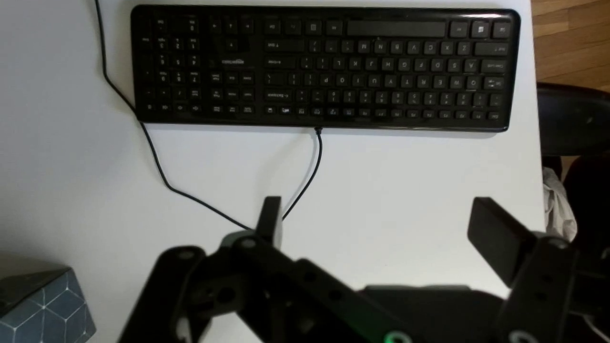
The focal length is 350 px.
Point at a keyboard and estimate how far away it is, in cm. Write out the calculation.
Position in the image: (329, 67)
Endpoints: (133, 65), (514, 70)
Apparent size = sqrt((514 - 133)^2 + (70 - 65)^2) = 381 px
Actual size: about 44.9 cm
Depth = focal length * actual size / apparent size = 350 * 44.9 / 381 = 41.2 cm
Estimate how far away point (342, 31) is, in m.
0.40
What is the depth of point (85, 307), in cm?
52.9
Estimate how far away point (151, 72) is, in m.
0.42
